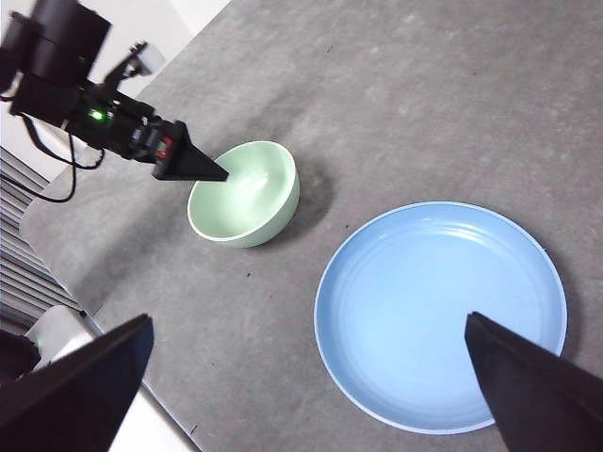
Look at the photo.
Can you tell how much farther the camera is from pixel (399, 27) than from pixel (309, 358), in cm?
About 20.9cm

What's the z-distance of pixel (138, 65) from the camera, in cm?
About 40.9cm

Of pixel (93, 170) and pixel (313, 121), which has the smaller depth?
Pixel (313, 121)

